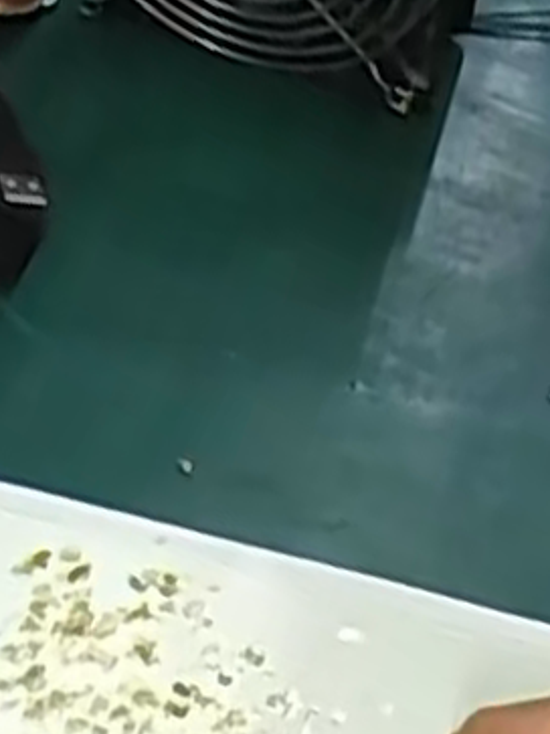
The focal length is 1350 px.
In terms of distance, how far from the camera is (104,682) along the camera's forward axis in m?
0.318

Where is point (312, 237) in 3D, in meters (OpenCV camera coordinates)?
(0.011, -0.038, 0.392)

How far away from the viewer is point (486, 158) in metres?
0.406

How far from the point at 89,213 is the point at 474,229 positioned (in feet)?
0.367

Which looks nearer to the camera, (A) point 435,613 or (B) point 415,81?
(A) point 435,613

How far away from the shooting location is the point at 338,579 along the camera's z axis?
33.1cm

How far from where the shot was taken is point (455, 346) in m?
0.372

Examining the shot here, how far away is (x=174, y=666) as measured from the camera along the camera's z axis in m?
0.320

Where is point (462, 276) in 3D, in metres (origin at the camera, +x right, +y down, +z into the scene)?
(0.054, -0.026, 0.385)

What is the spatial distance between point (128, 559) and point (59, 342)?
6.8cm

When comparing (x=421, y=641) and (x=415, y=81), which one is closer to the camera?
(x=421, y=641)

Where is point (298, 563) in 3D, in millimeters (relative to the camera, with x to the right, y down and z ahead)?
(6, 48, 335)

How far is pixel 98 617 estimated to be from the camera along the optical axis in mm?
326

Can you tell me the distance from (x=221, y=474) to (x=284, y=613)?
4.3 cm

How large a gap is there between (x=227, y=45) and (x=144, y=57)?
1.06 inches

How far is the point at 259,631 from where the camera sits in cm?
32.4

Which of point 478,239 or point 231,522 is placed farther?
point 478,239

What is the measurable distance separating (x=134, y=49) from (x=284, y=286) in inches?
3.91

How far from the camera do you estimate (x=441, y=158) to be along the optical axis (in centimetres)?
40.4

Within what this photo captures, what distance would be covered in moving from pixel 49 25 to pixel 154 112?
0.158 ft

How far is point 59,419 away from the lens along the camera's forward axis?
354 mm

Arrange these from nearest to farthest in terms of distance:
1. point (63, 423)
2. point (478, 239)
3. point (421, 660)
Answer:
1. point (421, 660)
2. point (63, 423)
3. point (478, 239)

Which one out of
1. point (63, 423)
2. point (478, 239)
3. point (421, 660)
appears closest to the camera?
point (421, 660)
